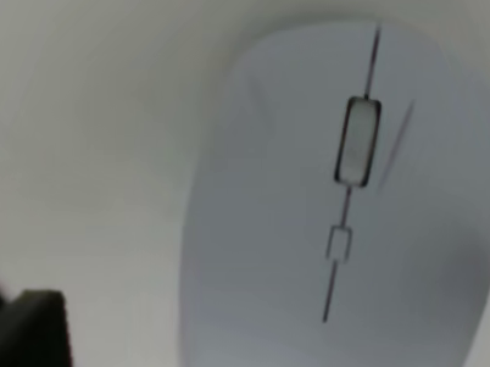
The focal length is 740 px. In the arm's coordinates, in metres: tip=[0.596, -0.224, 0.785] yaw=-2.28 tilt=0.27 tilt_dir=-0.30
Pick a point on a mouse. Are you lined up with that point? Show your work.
Mouse: at (344, 231)
Where the gripper would land: (308, 241)
Error right in the picture ≈ 0.007 m
Error up in the picture ≈ 0.002 m
Picture right, in the arm's axes = (cos(yaw), sin(yaw)) = (cos(-2.28), sin(-2.28)) = (-0.651, -0.759)
Picture up, in the arm's axes = (-sin(yaw), cos(yaw)) = (0.759, -0.651)
Move = error right × picture right + error up × picture up = 0.007 × (-0.651, -0.759) + 0.002 × (0.759, -0.651) = (-0.003, -0.007) m
Goal = tip + move = (0.596, -0.224) + (-0.003, -0.007) = (0.593, -0.231) m
Length of the move = √((-0.003)² + (-0.007)²) = 0.008 m
Lined up (within 0.02 m)? 0.008 < 0.02, so yes
